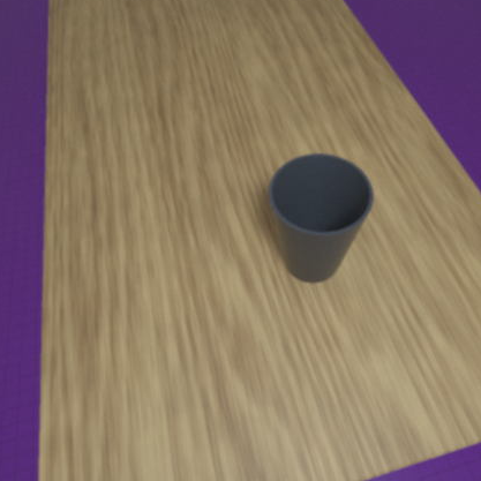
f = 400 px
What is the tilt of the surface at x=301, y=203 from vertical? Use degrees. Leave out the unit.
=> 7
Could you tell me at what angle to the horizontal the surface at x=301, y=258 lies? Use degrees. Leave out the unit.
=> 83
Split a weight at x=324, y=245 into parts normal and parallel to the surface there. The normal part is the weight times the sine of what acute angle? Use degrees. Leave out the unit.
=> 7
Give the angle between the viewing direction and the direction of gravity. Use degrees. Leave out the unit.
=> 33
